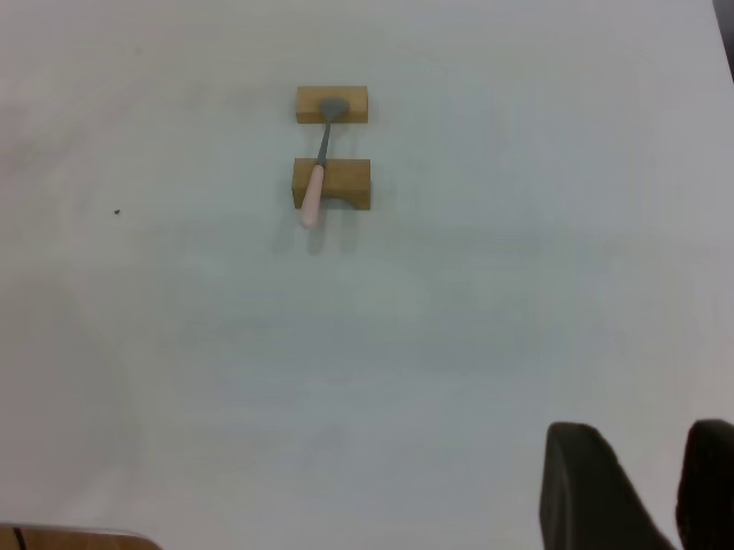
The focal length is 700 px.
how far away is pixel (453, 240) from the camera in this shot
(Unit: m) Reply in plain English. I'd say 0.547 meters.
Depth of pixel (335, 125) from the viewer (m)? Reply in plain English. Pixel (335, 125) sits about 0.602 meters away.
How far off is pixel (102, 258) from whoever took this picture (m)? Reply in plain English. Pixel (102, 258) sits about 0.538 meters away.
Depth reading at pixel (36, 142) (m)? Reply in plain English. Pixel (36, 142) sits about 0.591 meters away.
